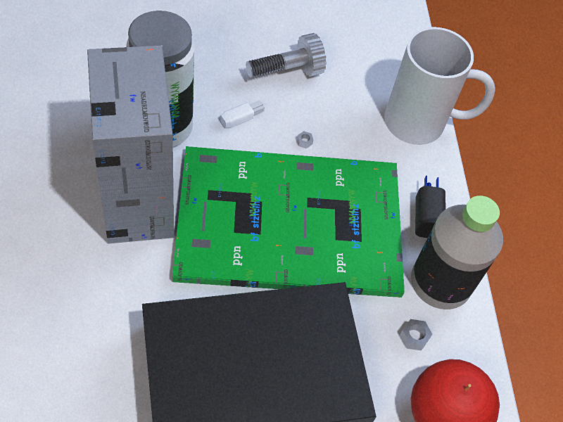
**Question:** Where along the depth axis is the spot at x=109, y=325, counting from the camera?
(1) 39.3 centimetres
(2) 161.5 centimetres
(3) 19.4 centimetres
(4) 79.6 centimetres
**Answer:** 4

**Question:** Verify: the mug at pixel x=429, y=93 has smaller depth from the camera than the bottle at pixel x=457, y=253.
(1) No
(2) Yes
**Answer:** 1

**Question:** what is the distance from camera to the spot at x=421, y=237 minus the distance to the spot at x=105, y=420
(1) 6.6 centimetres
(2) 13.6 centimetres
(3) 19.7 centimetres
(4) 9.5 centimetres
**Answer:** 2

